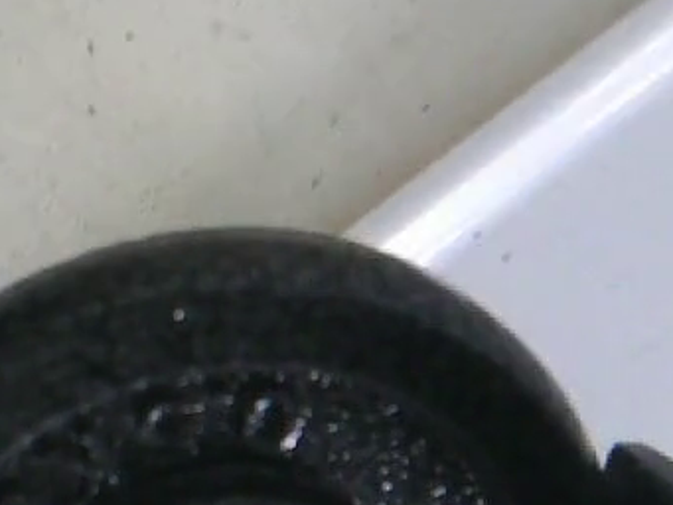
The surface at x=253, y=502 lies at roughly 96mm from the camera.
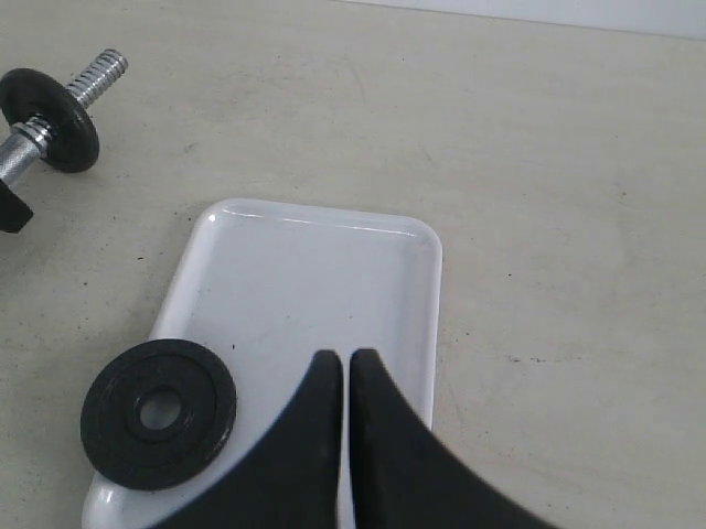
The surface at x=350, y=36 lies at roughly 575mm from the camera.
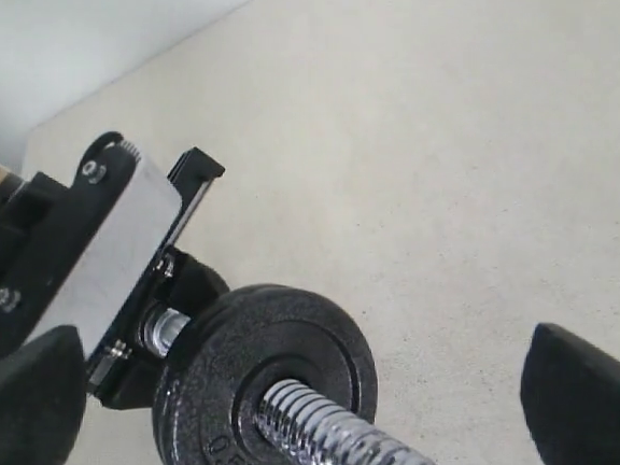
The surface at x=170, y=206 lies at roughly 171mm from the camera.
